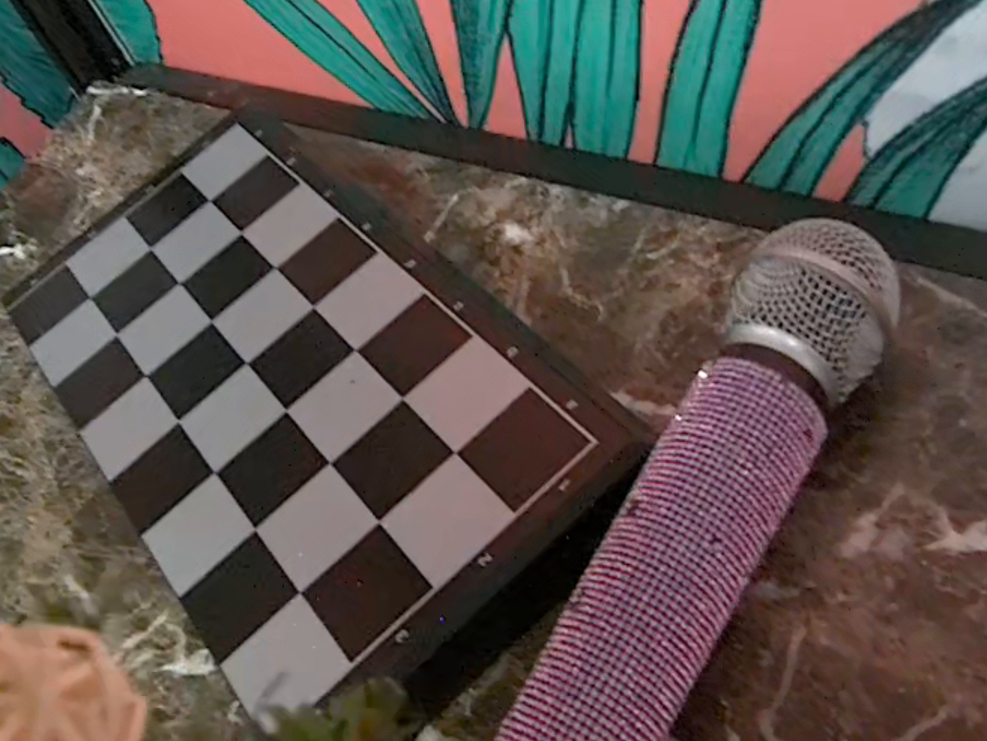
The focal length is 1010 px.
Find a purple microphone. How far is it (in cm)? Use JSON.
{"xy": [813, 302], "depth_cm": 28.9}
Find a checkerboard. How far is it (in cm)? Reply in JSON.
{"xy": [343, 439], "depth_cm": 34.1}
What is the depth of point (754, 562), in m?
0.279
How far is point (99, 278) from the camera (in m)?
0.433
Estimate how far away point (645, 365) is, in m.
0.355
